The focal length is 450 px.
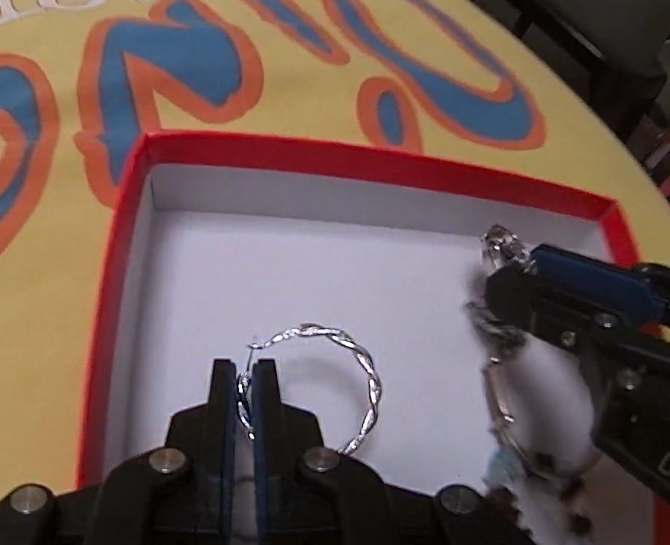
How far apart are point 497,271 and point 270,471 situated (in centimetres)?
10.7

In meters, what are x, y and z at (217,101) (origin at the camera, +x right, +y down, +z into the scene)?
(-0.048, -0.073, 0.176)

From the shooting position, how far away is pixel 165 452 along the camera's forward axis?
0.241 feet

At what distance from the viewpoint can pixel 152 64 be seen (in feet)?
0.564

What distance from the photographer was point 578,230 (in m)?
0.191

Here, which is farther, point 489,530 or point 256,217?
point 256,217

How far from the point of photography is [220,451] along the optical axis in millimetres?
79

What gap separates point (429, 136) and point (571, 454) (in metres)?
0.153

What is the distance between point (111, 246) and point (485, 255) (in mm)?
131

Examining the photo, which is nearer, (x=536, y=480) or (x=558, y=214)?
(x=536, y=480)

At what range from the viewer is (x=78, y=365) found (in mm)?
119

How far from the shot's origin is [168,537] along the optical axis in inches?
2.34

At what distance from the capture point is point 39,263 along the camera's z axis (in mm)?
128

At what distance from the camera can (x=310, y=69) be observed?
194 mm

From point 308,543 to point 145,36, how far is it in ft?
0.704

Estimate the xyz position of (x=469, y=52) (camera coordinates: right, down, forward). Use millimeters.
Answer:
(97, -144, 268)

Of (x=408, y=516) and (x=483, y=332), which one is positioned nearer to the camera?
(x=408, y=516)
